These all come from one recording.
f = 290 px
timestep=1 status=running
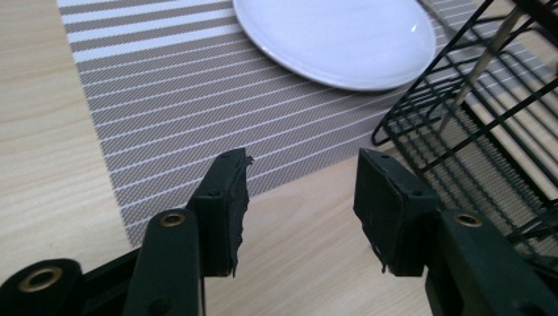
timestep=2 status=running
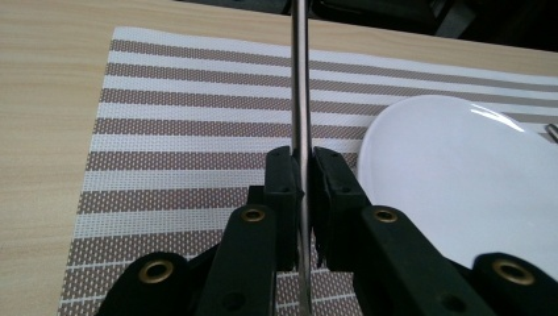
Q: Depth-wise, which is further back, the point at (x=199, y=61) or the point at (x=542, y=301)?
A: point at (x=199, y=61)
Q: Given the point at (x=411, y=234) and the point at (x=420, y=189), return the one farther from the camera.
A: point at (x=420, y=189)
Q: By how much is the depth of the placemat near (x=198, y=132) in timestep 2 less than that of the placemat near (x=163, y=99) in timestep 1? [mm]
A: 45
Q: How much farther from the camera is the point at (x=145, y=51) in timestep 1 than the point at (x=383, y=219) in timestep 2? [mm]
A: 161
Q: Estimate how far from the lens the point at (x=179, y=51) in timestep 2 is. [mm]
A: 201
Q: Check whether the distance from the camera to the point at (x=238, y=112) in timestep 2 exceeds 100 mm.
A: yes
